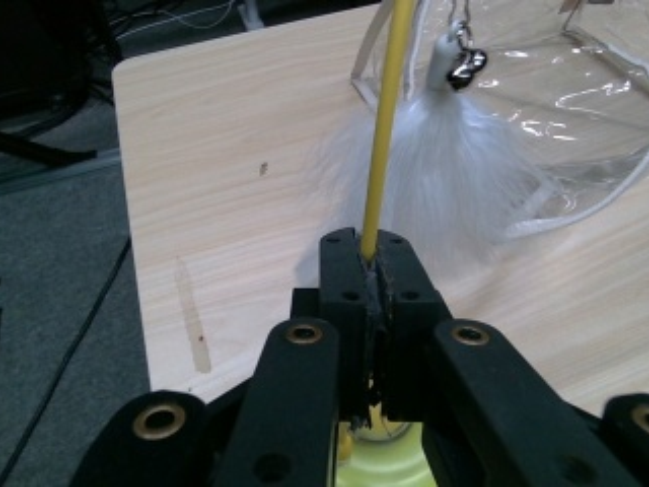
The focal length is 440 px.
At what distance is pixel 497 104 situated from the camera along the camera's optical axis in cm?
40.3

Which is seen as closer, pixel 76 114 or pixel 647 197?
pixel 647 197

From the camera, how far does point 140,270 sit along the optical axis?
31.2 centimetres

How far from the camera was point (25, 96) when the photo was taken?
137.3 centimetres

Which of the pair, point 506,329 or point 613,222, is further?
point 613,222

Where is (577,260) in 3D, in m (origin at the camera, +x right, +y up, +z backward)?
(0.174, -0.012, -0.304)

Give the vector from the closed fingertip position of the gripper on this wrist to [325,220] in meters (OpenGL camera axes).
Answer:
(-0.008, 0.025, -0.219)

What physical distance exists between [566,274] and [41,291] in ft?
3.710

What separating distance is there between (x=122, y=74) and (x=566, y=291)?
18.01 inches

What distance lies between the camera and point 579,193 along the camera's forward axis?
13.18 inches

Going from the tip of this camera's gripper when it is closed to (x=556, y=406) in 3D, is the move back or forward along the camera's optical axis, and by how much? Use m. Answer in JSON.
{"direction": "back", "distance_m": 0.057}

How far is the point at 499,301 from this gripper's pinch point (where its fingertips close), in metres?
0.205

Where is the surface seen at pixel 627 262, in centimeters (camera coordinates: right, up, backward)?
(20.8, -1.3, -30.1)

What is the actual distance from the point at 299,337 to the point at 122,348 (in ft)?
3.281

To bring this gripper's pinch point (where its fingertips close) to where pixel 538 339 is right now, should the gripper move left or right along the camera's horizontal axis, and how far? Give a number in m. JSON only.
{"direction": "right", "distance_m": 0.123}

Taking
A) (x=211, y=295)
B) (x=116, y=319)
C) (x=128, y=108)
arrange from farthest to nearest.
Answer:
(x=116, y=319) → (x=128, y=108) → (x=211, y=295)

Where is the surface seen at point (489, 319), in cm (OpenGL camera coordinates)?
(10.5, -4.8, -28.0)

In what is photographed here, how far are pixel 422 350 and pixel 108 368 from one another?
0.999 metres

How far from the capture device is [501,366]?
0.065 metres

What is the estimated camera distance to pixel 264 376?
0.205ft

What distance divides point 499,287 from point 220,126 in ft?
0.895

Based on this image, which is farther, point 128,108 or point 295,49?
point 295,49

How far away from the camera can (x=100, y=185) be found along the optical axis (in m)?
1.239

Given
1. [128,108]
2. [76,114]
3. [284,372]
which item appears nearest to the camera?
[284,372]

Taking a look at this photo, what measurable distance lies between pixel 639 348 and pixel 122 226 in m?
1.144

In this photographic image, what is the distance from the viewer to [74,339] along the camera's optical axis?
0.966 meters

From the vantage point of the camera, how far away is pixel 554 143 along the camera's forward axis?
1.221 ft
